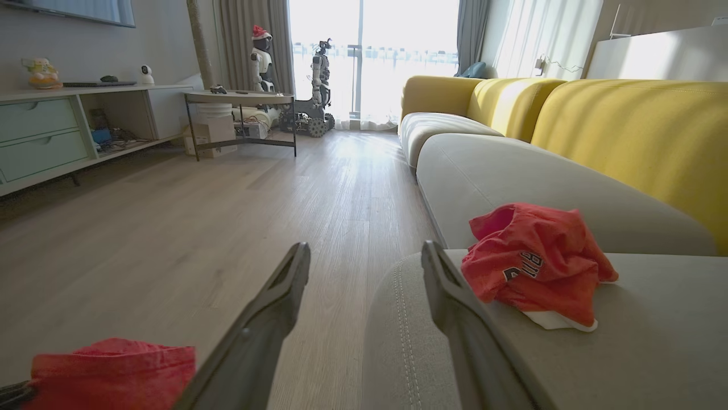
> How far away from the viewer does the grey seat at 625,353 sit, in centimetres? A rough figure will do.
27 centimetres, roughly.
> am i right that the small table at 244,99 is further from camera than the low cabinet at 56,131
Yep.
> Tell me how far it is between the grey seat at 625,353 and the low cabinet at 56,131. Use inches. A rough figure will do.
I'd say 81 inches.
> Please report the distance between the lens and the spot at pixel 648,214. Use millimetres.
Approximately 627 millimetres.
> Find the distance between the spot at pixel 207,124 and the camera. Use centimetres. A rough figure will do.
211 centimetres from the camera.
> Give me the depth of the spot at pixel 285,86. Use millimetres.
Roughly 3583 millimetres.
